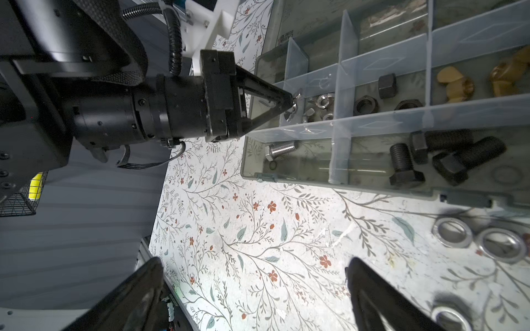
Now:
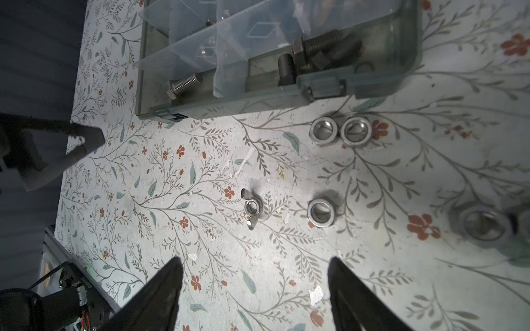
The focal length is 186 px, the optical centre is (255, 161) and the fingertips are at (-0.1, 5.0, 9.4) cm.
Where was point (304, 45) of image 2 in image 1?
[429, 143]
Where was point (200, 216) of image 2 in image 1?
[291, 275]
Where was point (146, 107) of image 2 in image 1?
[250, 170]
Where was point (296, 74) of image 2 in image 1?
[414, 168]
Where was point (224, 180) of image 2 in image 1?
[319, 247]
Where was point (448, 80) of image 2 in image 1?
out of view
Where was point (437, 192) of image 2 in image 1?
out of view
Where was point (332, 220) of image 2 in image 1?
out of view
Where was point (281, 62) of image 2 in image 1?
[395, 151]
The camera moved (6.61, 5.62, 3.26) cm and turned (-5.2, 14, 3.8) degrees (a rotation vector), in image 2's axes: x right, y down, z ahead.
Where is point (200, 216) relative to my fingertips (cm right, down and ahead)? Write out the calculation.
In image 1: (291, 275)
Lens distortion: small
With the camera's turn undone = (291, 275) rotated by (5.2, -14, -3.8) degrees = (251, 250)
Disparity in x = 251 - 200 = 51 px
Pixels from centre = 251 - 255 = -4 px
Depth = (focal length · move right - pixels from centre · move ahead) / disparity = (186 · 6.61 - (-4) · 3.26) / 51 = (1229.46 - (-13.04)) / 51 = 1242.5 / 51 = 24.4 cm
Right of the camera ≈ -7.2 cm
Down from the camera ≈ 6.7 cm
Offset = (right, down, depth) - fingertips = (-7.2, 6.7, 24.4) - (-0.1, 5.0, 9.4) = (-7.1, 1.7, 15.0) cm
Between the fingers? no
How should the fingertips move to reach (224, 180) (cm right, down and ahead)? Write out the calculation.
In image 1: (319, 247)
Lens distortion: small
With the camera's turn undone = (319, 247) rotated by (5.2, -14, -3.8) degrees = (274, 221)
Disparity in x = 274 - 224 = 50 px
Pixels from centre = 274 - 255 = 19 px
Depth = (focal length · move right - pixels from centre · move ahead) / disparity = (186 · 6.61 - 19 · 3.26) / 50 = (1229.46 - 61.94) / 50 = 1167.52 / 50 = 23.4 cm
Right of the camera = (x - centre x) · depth / focal length = (224 - 255) · 23.4 / 186 = -3.9 cm
Down from the camera = (y - centre y) · depth / focal length = (180 - 161) · 23.4 / 186 = 2.4 cm
Offset = (right, down, depth) - fingertips = (-3.9, 2.4, 23.4) - (-0.1, 5.0, 9.4) = (-3.8, -2.6, 14.0) cm
Between the fingers? no
